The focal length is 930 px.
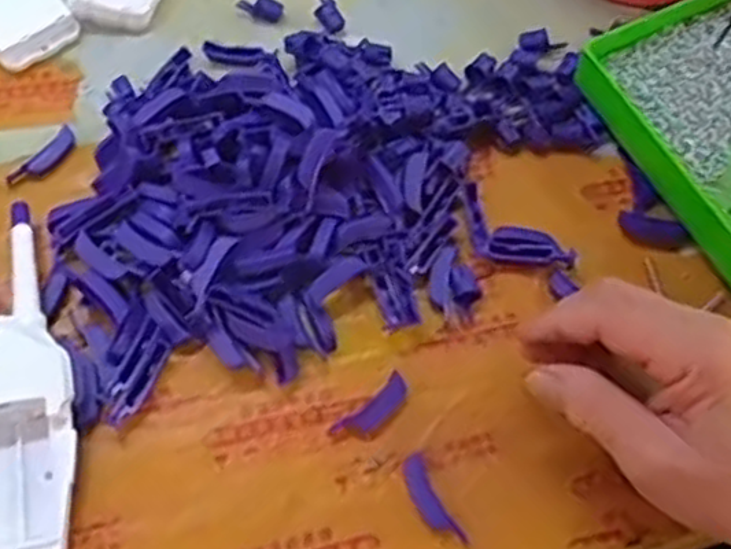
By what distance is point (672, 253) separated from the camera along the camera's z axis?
0.49 metres

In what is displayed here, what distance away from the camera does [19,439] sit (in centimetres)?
41.9

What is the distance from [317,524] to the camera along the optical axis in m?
0.43

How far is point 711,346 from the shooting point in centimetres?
38.4

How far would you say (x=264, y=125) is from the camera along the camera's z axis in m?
0.47

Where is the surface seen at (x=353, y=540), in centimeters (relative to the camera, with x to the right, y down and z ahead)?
(-0.6, 11.3, 43.0)

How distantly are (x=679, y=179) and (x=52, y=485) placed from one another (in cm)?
32.8

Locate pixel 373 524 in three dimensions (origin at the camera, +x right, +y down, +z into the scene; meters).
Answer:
(0.003, 0.108, 0.433)

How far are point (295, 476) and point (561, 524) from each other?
0.391ft

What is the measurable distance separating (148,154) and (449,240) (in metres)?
0.16

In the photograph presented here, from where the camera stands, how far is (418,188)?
0.48 meters

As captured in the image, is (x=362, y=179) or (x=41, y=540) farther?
(x=362, y=179)

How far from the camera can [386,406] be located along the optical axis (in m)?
0.45

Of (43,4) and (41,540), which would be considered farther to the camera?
(43,4)

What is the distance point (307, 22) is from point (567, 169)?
0.566 ft

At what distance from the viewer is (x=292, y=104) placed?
1.531ft

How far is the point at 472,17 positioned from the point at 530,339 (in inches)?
9.38

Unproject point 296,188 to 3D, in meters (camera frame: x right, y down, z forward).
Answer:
(-0.035, -0.044, 0.461)

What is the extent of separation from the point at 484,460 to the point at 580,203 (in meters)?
0.15

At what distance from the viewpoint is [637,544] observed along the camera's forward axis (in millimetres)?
434
